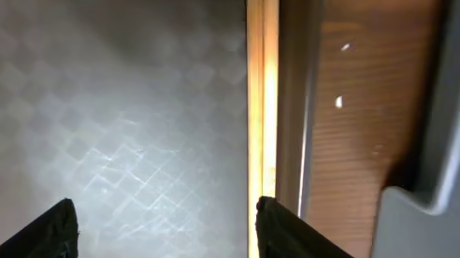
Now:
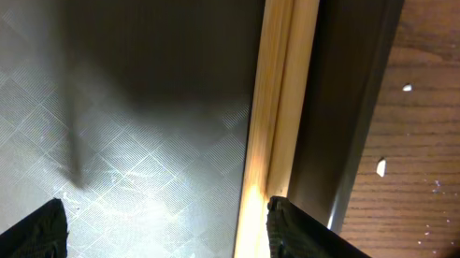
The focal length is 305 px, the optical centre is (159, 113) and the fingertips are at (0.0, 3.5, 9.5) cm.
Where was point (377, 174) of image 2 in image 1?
[336, 107]
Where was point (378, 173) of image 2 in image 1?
[337, 106]
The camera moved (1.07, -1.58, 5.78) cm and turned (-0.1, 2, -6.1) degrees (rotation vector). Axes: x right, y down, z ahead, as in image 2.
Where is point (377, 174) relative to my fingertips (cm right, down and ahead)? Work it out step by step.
In image 1: (336, 107)
Lens distortion: small
With the camera's turn undone = (336, 107) rotated by (0.1, -2, 6.1) degrees = (322, 125)
Parallax in x = 322 - 377 = -55 px
Pixels from centre = 322 - 159 = 163 px
Depth = (focal length * move right - pixels from centre * move ahead) / parallax = (305 * 1.07 - 163 * 5.78) / (-55) = (326.35 - 942.14) / (-55) = -615.79 / (-55) = 11.2 cm
Right of the camera = (x - centre x) * depth / focal length = (377 - 159) * 11.2 / 305 = 8.0 cm
Down from the camera = (y - centre y) * depth / focal length = (174 - 113) * 11.2 / 305 = 2.2 cm
From the fingertips = (right, down, depth) - fingertips = (8.0, 2.2, 11.2) - (0.0, 3.5, 9.5) = (8.0, -1.3, 1.7) cm
If I closed now, would that point be between the fingertips? no
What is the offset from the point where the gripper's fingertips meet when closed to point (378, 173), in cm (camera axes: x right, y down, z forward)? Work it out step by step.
In image 1: (337, 106)
Lens distortion: small
With the camera's turn undone = (337, 106) rotated by (0.1, -2, 6.1) degrees = (323, 124)
Parallax in x = 323 - 378 = -55 px
Pixels from centre = 323 - 159 = 164 px
Depth = (focal length * move right - pixels from centre * move ahead) / parallax = (305 * 1.07 - 164 * 5.78) / (-55) = (326.35 - 947.92) / (-55) = -621.57 / (-55) = 11.3 cm
Right of the camera = (x - centre x) * depth / focal length = (378 - 159) * 11.3 / 305 = 8.1 cm
Down from the camera = (y - centre y) * depth / focal length = (173 - 113) * 11.3 / 305 = 2.2 cm
From the fingertips = (right, down, depth) - fingertips = (8.1, 2.2, 11.3) - (0.0, 3.5, 9.5) = (8.1, -1.3, 1.8) cm
If I closed now, would that point be between the fingertips? no
